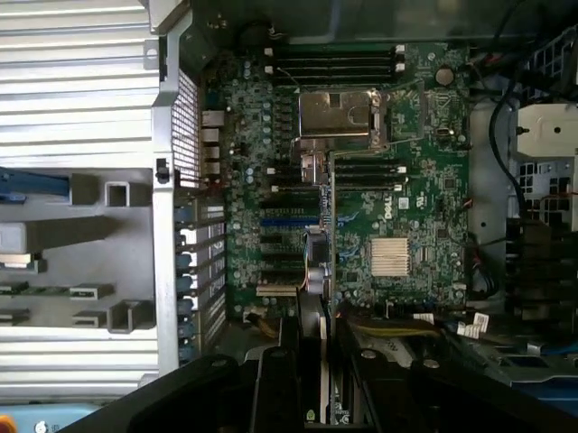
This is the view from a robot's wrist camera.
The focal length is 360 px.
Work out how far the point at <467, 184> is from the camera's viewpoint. It's about 0.409 meters away.
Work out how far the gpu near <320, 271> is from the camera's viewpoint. It's about 0.147 meters away.
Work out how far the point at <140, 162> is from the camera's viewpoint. It's about 0.453 meters away.
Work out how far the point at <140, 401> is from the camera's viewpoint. It's about 0.081 meters away.
